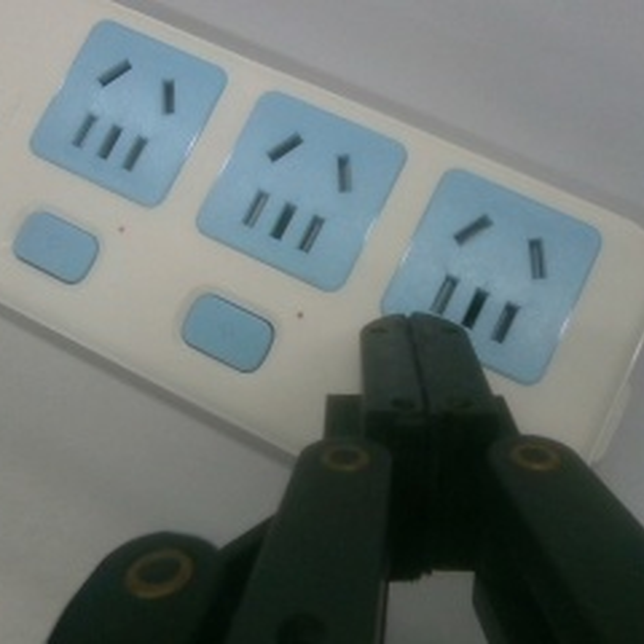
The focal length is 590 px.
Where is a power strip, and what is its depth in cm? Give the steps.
Location: (189, 207)
Edge pixels: (195, 400), (328, 93)
Size in the image = sqrt((328 - 195)^2 + (400 - 93)^2) = 335 px
True size ≈ 6.8 cm
Depth = focal length * true size / size in the image = 590 * 6.8 / 335 = 12.0 cm
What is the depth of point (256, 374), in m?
0.11
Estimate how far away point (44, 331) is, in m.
0.15
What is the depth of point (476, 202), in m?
0.12
